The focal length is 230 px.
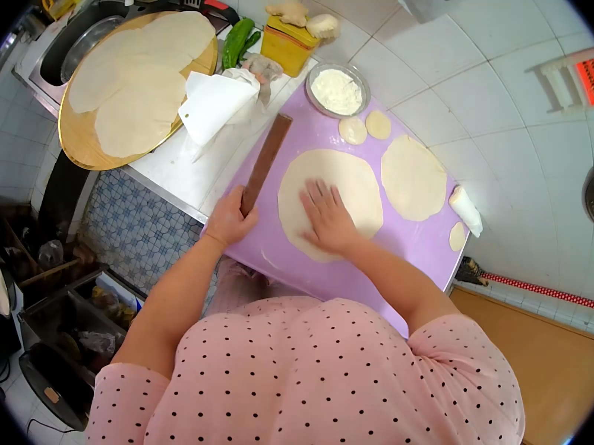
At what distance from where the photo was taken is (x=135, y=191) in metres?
1.057

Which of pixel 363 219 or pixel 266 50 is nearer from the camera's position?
pixel 266 50

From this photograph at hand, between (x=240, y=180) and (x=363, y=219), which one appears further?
(x=363, y=219)

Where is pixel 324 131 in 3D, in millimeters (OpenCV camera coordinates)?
(60, -199, 472)

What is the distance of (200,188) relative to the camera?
42.3cm

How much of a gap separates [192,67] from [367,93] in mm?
387

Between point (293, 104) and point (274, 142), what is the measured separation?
0.195 m

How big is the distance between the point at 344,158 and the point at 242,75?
0.283m

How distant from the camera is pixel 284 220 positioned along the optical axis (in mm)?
461

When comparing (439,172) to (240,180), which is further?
(439,172)

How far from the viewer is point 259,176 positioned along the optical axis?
1.175ft

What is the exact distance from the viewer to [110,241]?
103.3cm

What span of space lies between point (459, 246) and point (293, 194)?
0.594 m

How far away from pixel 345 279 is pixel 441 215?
1.185 ft

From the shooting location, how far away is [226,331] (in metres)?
0.212

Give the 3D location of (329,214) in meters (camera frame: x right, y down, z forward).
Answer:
(0.067, -0.016, 0.469)

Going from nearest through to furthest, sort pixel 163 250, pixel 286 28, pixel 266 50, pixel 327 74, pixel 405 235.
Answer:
1. pixel 286 28
2. pixel 266 50
3. pixel 327 74
4. pixel 405 235
5. pixel 163 250

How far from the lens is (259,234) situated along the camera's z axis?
0.459m

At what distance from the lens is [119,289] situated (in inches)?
37.61

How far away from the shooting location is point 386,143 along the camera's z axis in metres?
0.515

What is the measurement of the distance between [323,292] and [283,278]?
0.332ft

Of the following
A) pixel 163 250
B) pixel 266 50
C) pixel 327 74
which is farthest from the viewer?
pixel 163 250

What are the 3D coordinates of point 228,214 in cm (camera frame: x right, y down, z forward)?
(-11.5, -1.4, 37.3)
